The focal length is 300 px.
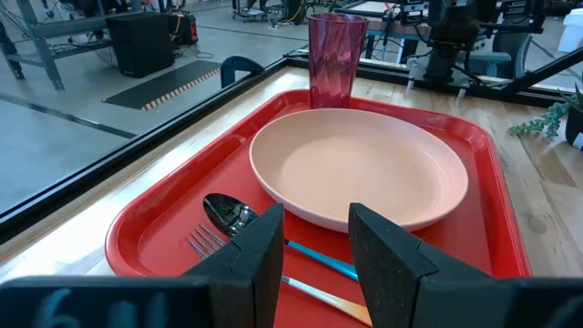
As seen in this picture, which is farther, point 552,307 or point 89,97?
point 89,97

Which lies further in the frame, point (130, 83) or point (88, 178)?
point (130, 83)

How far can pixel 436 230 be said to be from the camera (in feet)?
0.986

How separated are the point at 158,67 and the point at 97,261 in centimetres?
350.5

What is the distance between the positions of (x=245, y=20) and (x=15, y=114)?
4.501 m

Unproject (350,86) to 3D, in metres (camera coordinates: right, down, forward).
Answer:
(0.091, -0.129, 0.472)

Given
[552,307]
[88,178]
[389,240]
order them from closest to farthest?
[552,307] < [389,240] < [88,178]

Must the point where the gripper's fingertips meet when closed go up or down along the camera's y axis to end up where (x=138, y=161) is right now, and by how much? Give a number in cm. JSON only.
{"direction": "up", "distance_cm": 2.5}

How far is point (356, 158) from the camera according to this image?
398 millimetres

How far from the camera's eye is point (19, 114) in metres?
2.258

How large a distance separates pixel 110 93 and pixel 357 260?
10.402ft

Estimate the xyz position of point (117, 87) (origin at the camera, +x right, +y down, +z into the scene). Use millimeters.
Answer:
(-1675, -750, 2795)

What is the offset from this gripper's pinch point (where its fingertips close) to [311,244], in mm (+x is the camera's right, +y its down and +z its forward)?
(7, 55, 171)

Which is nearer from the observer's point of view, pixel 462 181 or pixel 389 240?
pixel 389 240

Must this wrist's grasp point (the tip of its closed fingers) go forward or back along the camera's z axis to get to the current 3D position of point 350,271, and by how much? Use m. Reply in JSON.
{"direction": "forward", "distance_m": 0.145}

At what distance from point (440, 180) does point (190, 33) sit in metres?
4.578

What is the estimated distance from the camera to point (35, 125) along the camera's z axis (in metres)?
2.138

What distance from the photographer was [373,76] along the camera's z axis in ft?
2.296

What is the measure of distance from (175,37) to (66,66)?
1359 millimetres

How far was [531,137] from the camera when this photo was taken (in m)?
0.487

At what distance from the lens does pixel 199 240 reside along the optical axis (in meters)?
0.278

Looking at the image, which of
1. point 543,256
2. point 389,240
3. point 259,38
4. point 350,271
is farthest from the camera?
point 259,38

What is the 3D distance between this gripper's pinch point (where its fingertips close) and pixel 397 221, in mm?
208

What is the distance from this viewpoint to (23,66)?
3094 millimetres

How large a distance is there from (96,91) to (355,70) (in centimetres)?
300.7

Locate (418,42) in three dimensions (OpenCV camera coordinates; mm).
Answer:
(733, -727, 1717)

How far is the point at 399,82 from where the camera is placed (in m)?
0.682
